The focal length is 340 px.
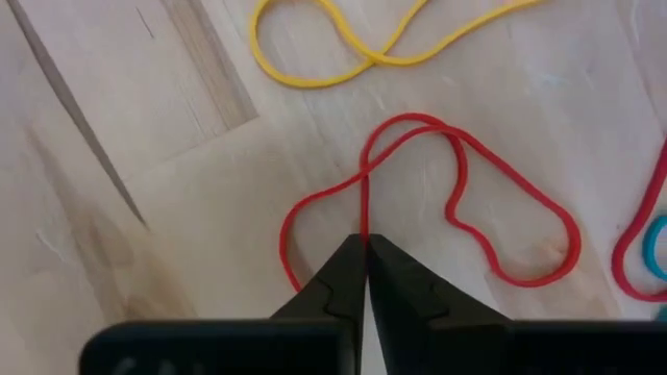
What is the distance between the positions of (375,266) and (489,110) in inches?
1.99

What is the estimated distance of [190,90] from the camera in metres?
0.074

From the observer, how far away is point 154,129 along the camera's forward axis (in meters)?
0.074

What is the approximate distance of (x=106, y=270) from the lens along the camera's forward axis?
74 millimetres

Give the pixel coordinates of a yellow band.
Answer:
[374, 58]

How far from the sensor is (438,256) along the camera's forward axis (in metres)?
0.090

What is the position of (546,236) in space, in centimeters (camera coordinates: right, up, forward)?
(6.1, -1.3, 9.7)

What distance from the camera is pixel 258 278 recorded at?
0.268 feet

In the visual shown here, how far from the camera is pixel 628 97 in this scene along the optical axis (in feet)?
0.317

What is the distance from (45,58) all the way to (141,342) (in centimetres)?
6.7

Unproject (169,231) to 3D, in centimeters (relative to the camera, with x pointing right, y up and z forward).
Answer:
(-3.8, -0.9, 7.6)

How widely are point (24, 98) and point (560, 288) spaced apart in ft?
0.467

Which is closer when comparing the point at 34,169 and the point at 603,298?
the point at 34,169

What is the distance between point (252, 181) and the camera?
0.079m

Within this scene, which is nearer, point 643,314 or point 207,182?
point 207,182

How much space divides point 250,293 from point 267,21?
0.064 m

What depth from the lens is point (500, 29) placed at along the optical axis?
87 millimetres
